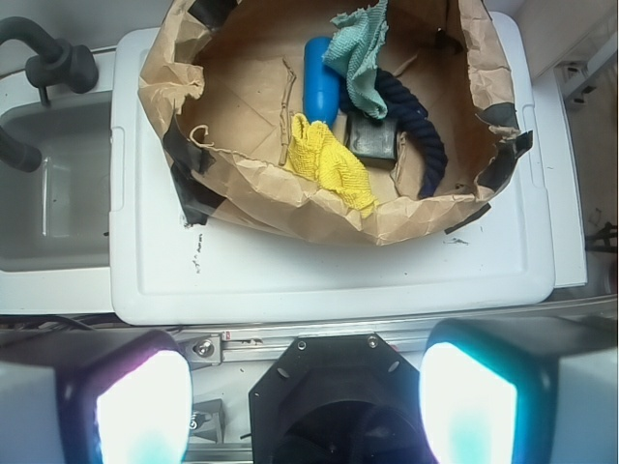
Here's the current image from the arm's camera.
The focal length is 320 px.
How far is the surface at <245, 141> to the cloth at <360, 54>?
0.122 metres
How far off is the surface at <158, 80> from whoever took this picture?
0.202 metres
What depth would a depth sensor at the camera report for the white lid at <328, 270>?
0.285 metres
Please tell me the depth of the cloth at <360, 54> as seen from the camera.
0.241 metres
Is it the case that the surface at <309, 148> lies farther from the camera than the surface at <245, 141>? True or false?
false
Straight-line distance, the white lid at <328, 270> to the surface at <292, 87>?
0.174 metres
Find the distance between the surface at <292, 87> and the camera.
0.298 metres
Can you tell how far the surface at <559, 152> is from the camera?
0.285 metres
